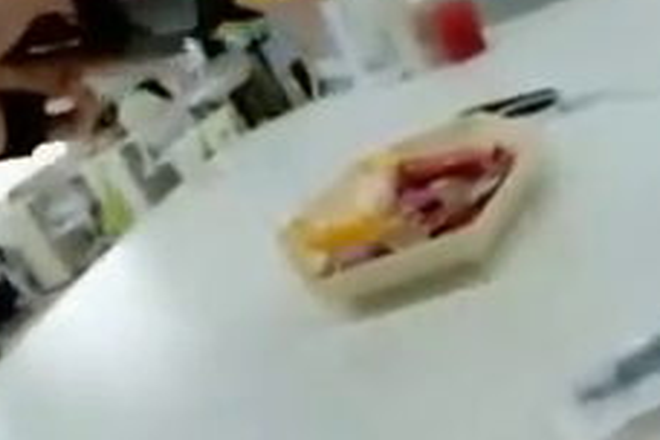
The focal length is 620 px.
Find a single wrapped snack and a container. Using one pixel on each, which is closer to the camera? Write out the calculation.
Single wrapped snack: at (632, 377), depth ≈ 21.5 cm
Container: at (424, 259), depth ≈ 35.7 cm
Comparison: 21.5 < 35.7
Answer: single wrapped snack
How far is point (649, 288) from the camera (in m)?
0.274
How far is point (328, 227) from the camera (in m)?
0.464
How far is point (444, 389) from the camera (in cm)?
28.3
